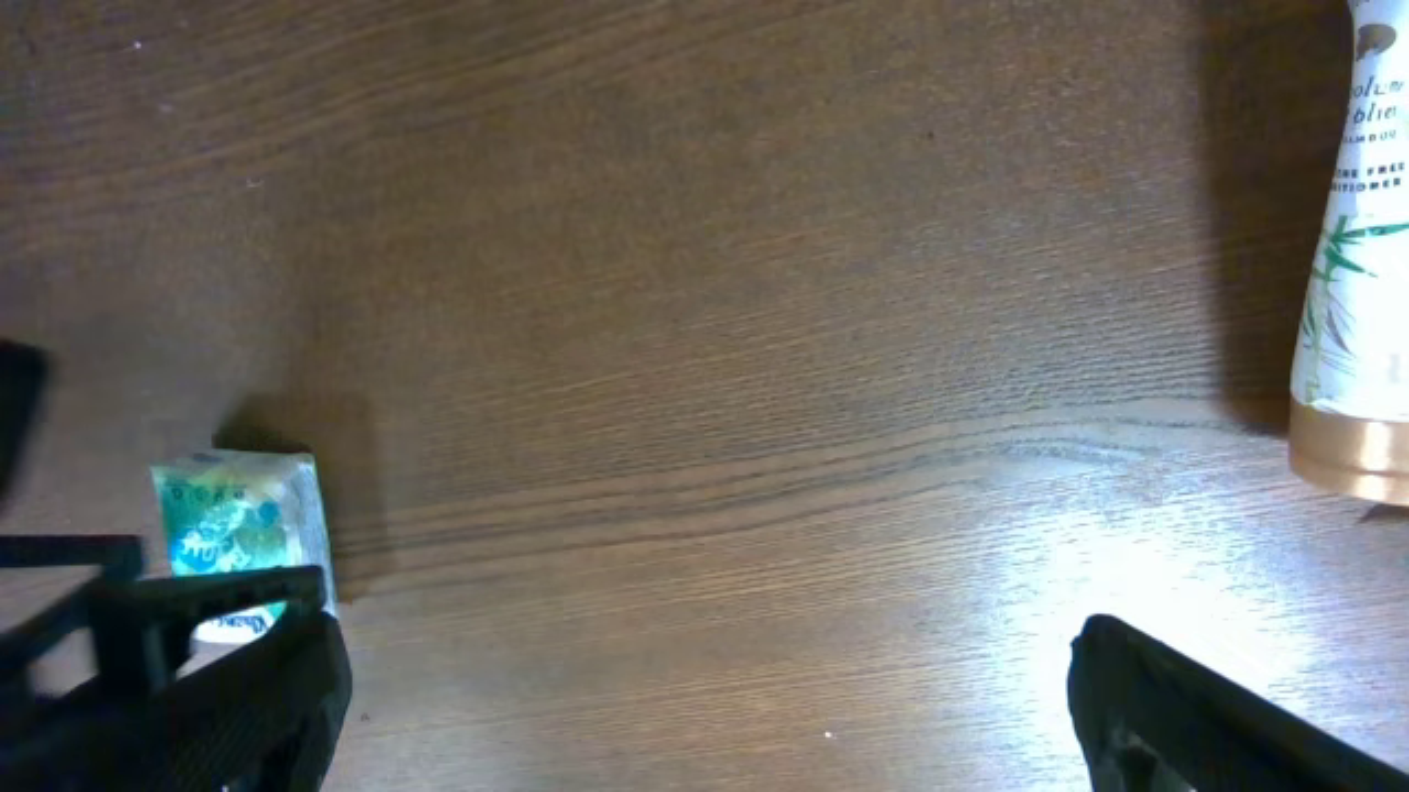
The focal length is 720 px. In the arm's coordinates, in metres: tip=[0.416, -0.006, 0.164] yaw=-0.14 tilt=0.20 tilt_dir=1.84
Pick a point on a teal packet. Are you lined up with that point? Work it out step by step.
Teal packet: pixel (236, 496)
Spot straight below the gripper: (738, 376)
Offset right in the picture ~ -0.179 m
Offset up in the picture ~ -0.041 m
Picture right, in the arm's axes = (cos(yaw), sin(yaw)) = (cos(-0.14), sin(-0.14)) = (0.990, -0.140)
Picture up, in the arm's axes = (-sin(yaw), cos(yaw)) = (0.140, 0.990)
Move = offset right * picture right + offset up * picture up = -0.179 * (0.990, -0.140) + (-0.041) * (0.140, 0.990) = (-0.183, -0.016) m
Target = tip + move = (0.416, -0.006) + (-0.183, -0.016) = (0.233, -0.022) m
Length of the move = sqrt((-0.183)**2 + (-0.016)**2) = 0.184 m
Lined up (within 0.02 m)? 0.184 >= 0.02, so no
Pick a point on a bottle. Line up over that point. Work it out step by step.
Bottle: pixel (1352, 342)
Spot straight below the gripper: (738, 376)
Offset right in the picture ~ 0.174 m
Offset up in the picture ~ 0.022 m
Picture right, in the arm's axes = (cos(yaw), sin(yaw)) = (cos(-0.14), sin(-0.14)) = (0.990, -0.140)
Picture up, in the arm's axes = (-sin(yaw), cos(yaw)) = (0.140, 0.990)
Move = offset right * picture right + offset up * picture up = 0.174 * (0.990, -0.140) + 0.022 * (0.140, 0.990) = (0.175, -0.003) m
Target = tip + move = (0.416, -0.006) + (0.175, -0.003) = (0.591, -0.009) m
Length of the move = sqrt(0.175**2 + (-0.003)**2) = 0.175 m
Lined up before the move (within 0.02 m)? 0.175 >= 0.02, so no
